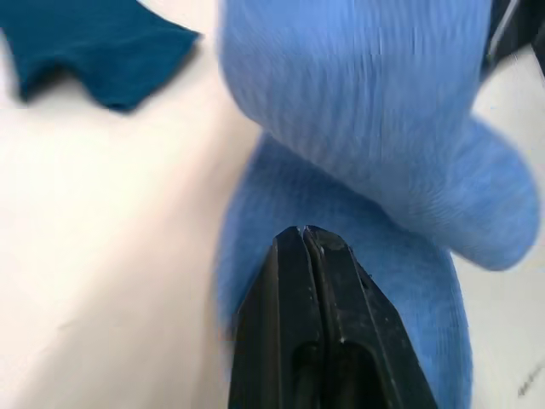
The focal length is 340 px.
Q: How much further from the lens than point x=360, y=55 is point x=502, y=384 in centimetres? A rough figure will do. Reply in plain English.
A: Just about 4 cm.
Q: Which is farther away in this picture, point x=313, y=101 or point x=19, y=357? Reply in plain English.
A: It would be point x=19, y=357.
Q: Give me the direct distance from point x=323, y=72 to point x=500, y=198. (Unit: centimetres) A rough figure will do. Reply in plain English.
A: They're about 6 cm apart.
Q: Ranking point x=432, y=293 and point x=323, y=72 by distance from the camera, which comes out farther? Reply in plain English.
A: The more distant is point x=432, y=293.
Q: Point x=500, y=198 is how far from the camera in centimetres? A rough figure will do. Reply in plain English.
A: 8 cm or so.
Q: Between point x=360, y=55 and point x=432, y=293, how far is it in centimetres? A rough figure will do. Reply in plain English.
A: Roughly 8 cm.
